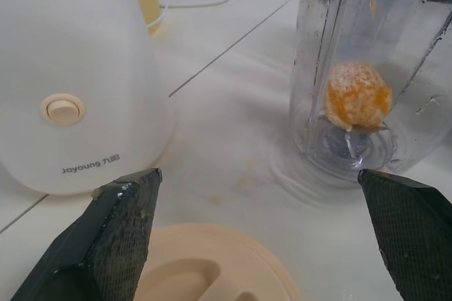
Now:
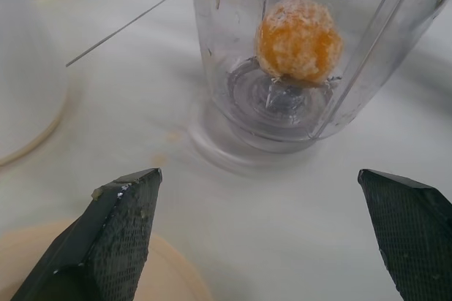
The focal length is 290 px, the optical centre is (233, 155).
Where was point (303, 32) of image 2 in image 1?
[366, 91]
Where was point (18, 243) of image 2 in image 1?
hidden
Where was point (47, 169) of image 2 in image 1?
hidden
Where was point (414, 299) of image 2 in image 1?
on the gripper
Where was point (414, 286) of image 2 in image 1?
on the gripper
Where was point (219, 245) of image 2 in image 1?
[293, 259]
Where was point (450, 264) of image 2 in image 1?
on the gripper
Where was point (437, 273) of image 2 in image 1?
on the gripper
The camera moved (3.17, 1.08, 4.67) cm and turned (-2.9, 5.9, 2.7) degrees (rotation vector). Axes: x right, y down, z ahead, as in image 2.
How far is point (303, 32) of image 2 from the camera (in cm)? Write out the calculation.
In image 1: (366, 91)
Lens distortion: small
With the camera's turn undone = (366, 91) rotated by (2.9, -5.9, -2.7) degrees = (329, 73)
Parallax in y = 73 − 32 = 41 px
Pixels from centre = 73 − 155 = -82 px
Depth = (focal length × move down − pixels from centre × move ahead) ÷ parallax = (290 × 1.08 − (-82) × 4.67) ÷ 41 = (313.2 − (-382.94)) ÷ 41 = 696.14 ÷ 41 = 17.0 cm
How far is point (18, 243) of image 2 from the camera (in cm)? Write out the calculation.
In image 1: hidden, so can't triangulate
Depth by eye ≈ 14.2 cm
